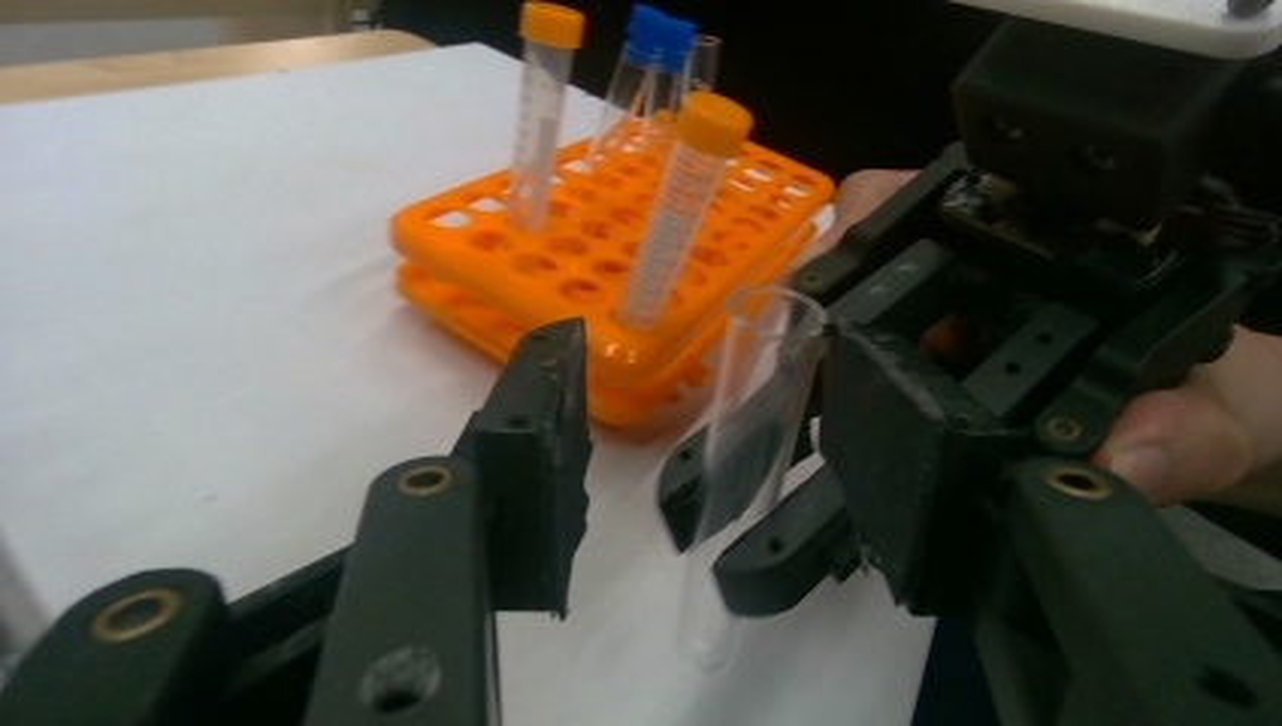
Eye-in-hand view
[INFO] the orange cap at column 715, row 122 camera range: 7.3 in
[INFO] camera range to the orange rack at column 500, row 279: 9.5 in
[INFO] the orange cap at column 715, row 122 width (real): 0.8 in
